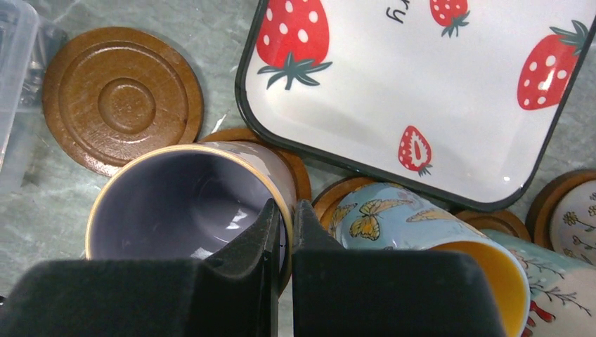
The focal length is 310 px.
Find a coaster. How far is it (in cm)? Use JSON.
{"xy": [123, 97], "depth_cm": 22.4}
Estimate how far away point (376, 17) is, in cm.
24.1
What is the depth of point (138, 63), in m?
0.219
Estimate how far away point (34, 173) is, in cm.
23.0
